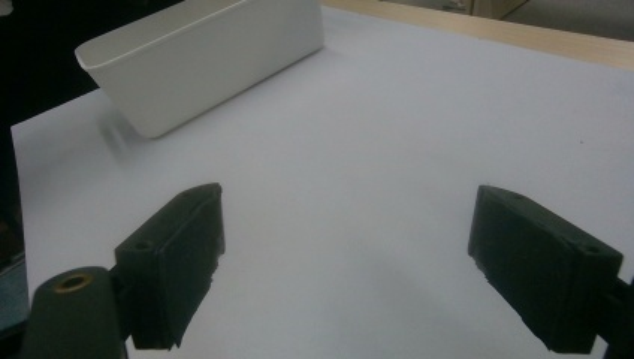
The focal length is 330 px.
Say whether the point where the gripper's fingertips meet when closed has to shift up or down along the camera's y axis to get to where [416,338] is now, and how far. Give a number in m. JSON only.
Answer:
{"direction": "down", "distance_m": 0.081}

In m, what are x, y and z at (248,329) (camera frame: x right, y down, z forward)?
(-0.042, 0.093, 0.200)

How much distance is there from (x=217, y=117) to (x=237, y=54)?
74 millimetres

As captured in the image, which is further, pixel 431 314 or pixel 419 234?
pixel 419 234

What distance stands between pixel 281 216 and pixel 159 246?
192mm

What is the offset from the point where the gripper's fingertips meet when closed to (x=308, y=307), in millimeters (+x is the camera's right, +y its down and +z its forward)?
(-14, 73, 90)

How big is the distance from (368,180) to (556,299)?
19.9 cm

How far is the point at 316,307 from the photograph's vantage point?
0.202m

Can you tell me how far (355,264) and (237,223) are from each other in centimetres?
10.1

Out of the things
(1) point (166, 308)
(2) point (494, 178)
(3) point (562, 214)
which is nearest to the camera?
(1) point (166, 308)

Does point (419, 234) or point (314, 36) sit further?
point (314, 36)

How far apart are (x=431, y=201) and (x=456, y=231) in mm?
29

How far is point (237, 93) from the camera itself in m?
0.393

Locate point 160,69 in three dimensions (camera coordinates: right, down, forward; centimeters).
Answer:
(-15.7, -11.1, 32.7)

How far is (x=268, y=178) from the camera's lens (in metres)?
0.288

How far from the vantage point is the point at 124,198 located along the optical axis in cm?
30.9

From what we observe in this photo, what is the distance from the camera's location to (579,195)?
8.47 inches

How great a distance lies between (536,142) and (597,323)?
22.9 centimetres

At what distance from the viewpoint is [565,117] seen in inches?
10.44

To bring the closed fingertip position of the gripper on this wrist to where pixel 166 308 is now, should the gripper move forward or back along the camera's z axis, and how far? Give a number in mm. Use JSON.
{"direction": "back", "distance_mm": 47}

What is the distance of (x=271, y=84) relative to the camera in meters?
0.399

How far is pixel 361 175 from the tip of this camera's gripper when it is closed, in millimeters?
159

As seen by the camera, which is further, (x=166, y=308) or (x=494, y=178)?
(x=494, y=178)

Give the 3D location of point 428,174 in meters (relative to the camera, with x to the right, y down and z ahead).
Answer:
(0.088, -0.004, 0.255)

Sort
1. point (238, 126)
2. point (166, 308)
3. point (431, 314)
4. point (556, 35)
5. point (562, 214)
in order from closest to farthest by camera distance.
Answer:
point (166, 308)
point (431, 314)
point (562, 214)
point (238, 126)
point (556, 35)

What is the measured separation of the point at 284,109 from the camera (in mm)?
355

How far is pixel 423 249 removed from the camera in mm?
213
